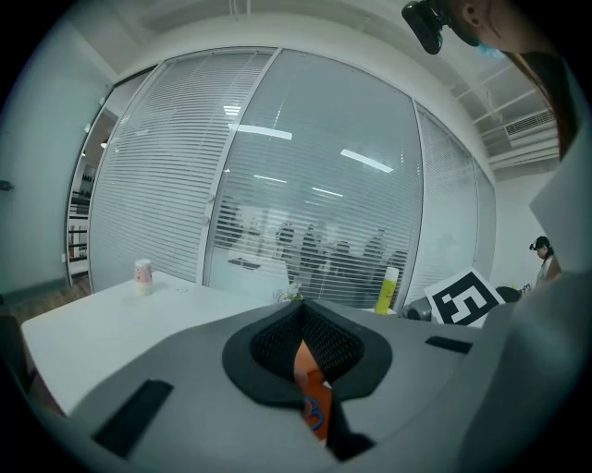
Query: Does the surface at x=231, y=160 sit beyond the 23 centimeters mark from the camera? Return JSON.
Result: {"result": true}
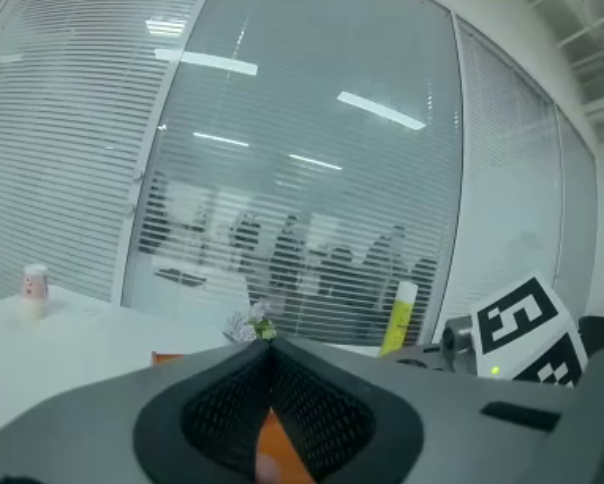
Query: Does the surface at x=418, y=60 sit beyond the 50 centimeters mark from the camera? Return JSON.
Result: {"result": true}
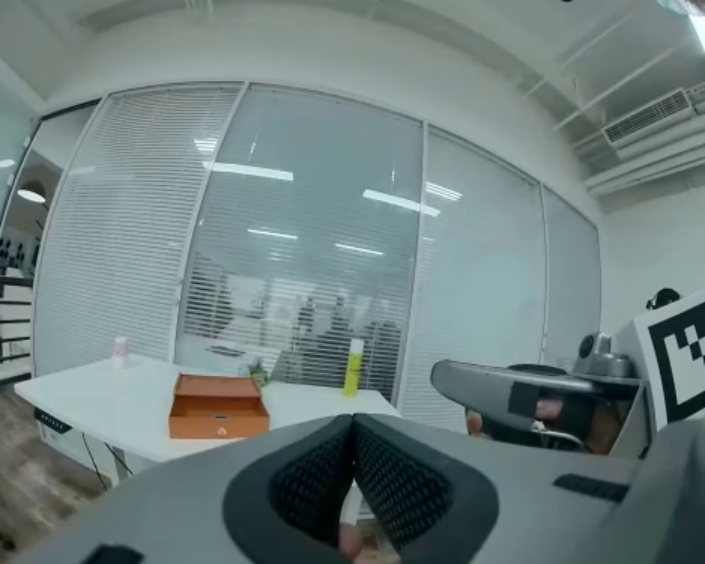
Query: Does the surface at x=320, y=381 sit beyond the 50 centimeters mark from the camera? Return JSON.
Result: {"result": true}
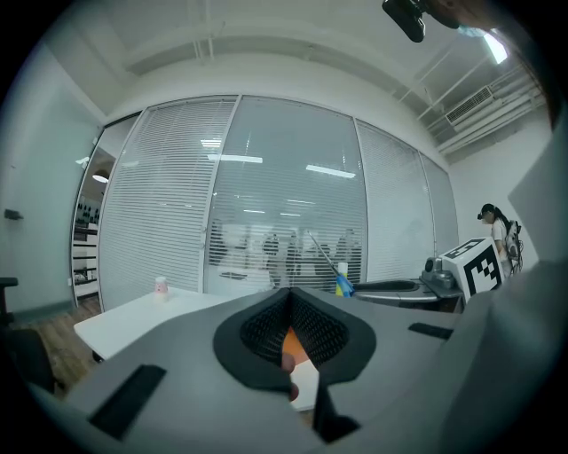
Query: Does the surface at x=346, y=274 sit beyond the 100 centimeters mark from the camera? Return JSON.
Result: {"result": false}
